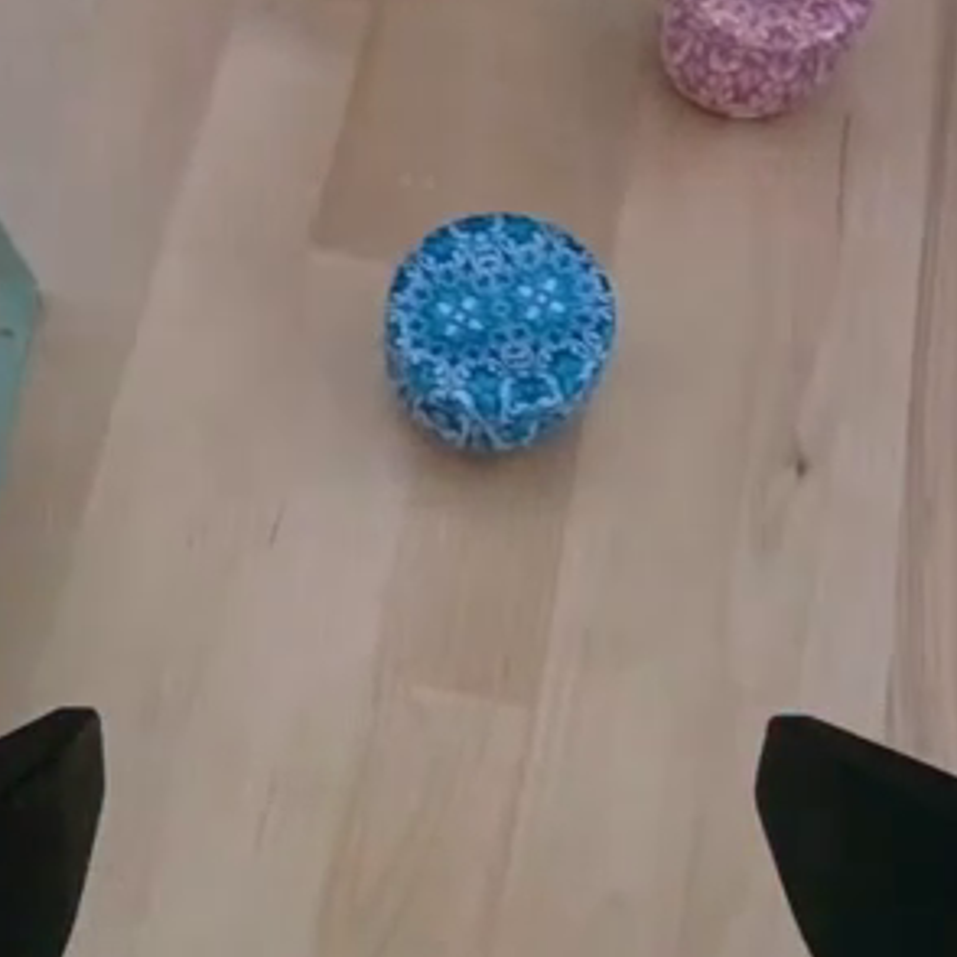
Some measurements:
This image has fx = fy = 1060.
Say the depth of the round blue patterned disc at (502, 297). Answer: 28.9 cm, roughly.
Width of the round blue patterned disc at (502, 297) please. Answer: Maybe 6.1 cm.
